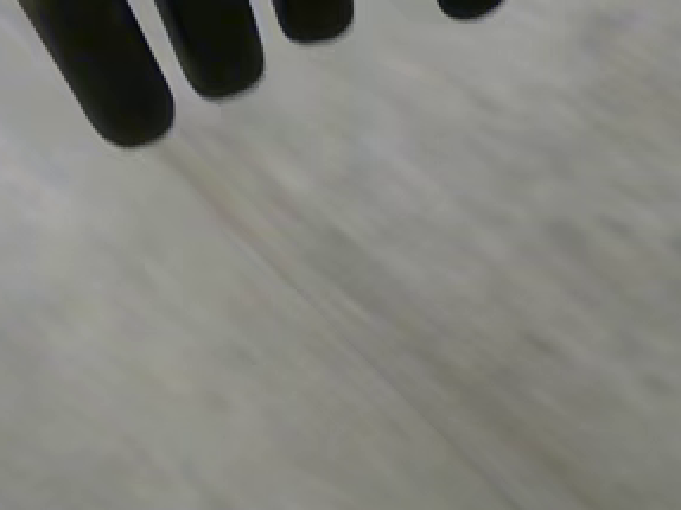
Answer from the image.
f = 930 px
> Which is nearer to us in this shot, the spot at pixel (309, 494) or the spot at pixel (425, 212)? Tell me briefly.
The spot at pixel (309, 494), I think.
> Between the spot at pixel (584, 309) and the spot at pixel (414, 456), what's the distance? Roughly is fine. Tell me briefly.
My estimate is 15 centimeters.
> Let me know the depth of the spot at pixel (414, 456). Roughly is fine. Tell me briefly.
55 centimeters, roughly.
> I'd like the distance from the camera to the spot at pixel (250, 255). Roughly is fine. Tell me briefly.
Depth: 61 centimeters.
> What's the spatial distance between the spot at pixel (250, 255) and the spot at pixel (155, 440)? Roughly is fine. Tell me briefly.
roughly 13 centimeters
> Give me the range from the camera to the spot at pixel (155, 440). Roughly is fine. Tell me briefly.
It's about 55 centimeters away.
> If I'm looking through this camera, how far away is the spot at pixel (584, 309)? Roughly is fine. Tell me briefly.
Roughly 59 centimeters.
> What is the true 3D distance from the spot at pixel (428, 283) to the spot at pixel (425, 212)? Roughly is fine. Tell me briefly.
Around 5 centimeters.
